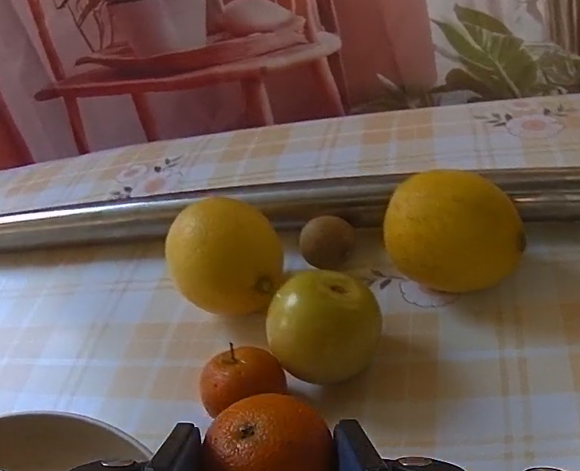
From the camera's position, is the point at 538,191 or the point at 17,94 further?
the point at 17,94

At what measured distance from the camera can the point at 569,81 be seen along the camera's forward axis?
2.077 ft

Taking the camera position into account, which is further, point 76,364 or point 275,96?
point 275,96

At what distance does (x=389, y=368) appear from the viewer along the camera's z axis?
0.823 feet

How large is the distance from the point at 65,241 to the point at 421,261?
0.803 feet

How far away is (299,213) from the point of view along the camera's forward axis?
0.326 m

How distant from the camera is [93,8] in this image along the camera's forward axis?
74.7cm

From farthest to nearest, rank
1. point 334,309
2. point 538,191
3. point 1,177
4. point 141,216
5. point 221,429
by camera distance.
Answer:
point 1,177, point 141,216, point 538,191, point 334,309, point 221,429

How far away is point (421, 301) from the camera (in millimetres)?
278

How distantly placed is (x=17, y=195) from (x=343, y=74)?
42.3cm

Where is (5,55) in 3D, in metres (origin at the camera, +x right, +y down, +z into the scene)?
(-0.433, -0.288, 0.829)

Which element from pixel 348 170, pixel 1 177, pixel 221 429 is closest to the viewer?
pixel 221 429

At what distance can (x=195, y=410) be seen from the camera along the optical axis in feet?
0.848

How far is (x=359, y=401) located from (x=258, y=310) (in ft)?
0.227

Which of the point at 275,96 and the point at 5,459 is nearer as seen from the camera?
the point at 5,459

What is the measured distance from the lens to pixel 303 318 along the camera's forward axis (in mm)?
233

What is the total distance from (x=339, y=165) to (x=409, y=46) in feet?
1.191

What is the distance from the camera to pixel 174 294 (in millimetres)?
328

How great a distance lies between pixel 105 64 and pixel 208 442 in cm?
77.8

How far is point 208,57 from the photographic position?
29.92 inches

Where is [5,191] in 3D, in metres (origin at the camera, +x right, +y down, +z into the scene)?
(-0.260, -0.045, 0.511)

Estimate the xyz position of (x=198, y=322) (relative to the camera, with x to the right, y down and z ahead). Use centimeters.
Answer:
(-4.7, 4.4, 30.4)

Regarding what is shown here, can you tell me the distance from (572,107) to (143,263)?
31.4 centimetres
